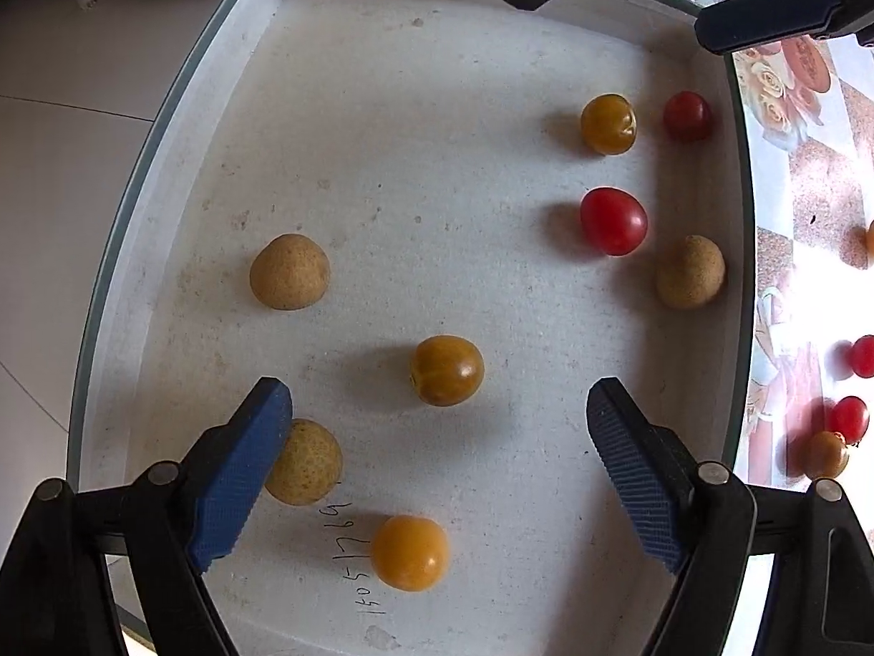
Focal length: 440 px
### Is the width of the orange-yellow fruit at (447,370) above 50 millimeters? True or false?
false

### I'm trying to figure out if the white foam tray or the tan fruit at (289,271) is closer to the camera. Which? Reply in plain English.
It's the tan fruit.

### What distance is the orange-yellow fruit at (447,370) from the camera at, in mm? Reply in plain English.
It's 124 millimeters away.

